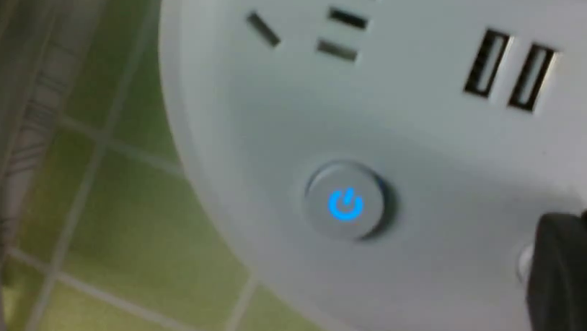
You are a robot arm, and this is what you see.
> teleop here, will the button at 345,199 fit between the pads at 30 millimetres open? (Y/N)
Y
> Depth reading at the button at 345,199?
125 millimetres
